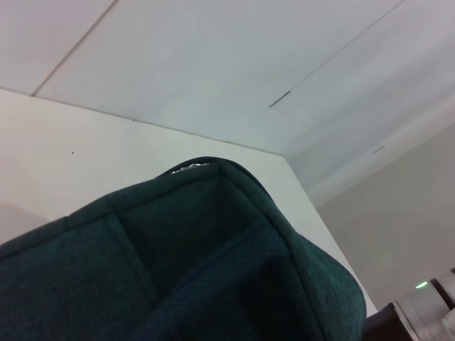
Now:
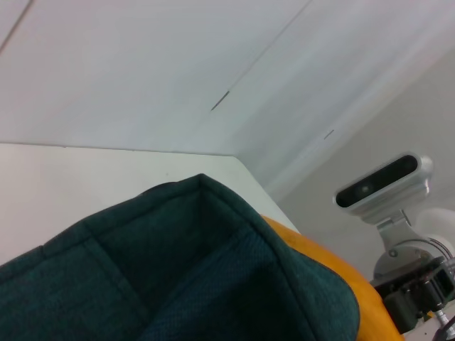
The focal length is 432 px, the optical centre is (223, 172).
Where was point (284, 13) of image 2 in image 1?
[357, 23]
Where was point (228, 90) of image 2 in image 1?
[289, 90]
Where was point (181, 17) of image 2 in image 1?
[260, 15]
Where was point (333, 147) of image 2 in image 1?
[381, 163]
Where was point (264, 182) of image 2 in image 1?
[305, 186]
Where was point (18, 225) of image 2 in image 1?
[86, 183]
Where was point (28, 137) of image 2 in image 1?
[102, 106]
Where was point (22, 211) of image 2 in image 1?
[90, 172]
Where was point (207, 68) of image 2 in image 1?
[273, 66]
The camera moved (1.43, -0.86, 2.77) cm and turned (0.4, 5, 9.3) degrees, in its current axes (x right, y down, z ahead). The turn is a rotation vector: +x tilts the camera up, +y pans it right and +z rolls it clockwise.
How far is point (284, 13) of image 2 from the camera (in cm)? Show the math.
Same point in image 1: (357, 23)
Lens distortion: small
With the camera's turn undone = (357, 23) rotated by (-0.4, -5, -9.3) degrees = (292, 13)
Shift in x = 292 - 284 = 8 px, too small to triangulate
Depth ~ 58.8 cm
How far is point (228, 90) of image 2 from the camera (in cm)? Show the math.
Same point in image 1: (289, 90)
Lens distortion: small
With the camera's turn undone = (289, 90) rotated by (-0.4, -5, -9.3) degrees = (237, 87)
Shift in x = 237 - 228 = 9 px, too small to triangulate
Depth ~ 67.6 cm
